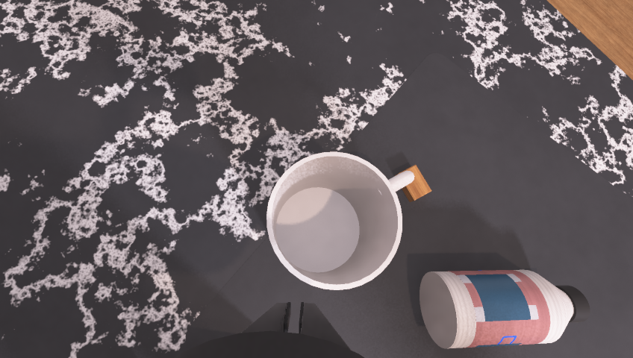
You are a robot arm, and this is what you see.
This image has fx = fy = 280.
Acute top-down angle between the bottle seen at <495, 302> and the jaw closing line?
1°.

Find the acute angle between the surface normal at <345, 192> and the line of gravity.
90°.

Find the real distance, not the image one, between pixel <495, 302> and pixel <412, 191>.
4 inches.

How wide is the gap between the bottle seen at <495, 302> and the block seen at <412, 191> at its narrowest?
3 inches.

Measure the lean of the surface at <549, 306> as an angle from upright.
82°.

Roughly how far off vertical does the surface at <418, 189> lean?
90°.

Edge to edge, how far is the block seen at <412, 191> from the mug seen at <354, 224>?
1 inch.

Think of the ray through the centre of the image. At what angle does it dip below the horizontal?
74°.

